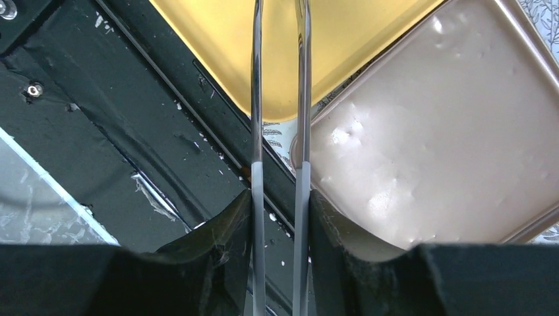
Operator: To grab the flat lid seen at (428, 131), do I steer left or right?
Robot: Right
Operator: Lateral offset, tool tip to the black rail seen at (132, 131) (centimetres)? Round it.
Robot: 12 centimetres left
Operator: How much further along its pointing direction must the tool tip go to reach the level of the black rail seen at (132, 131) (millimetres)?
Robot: Approximately 76 millimetres
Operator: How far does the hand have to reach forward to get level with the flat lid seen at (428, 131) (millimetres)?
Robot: Approximately 72 millimetres
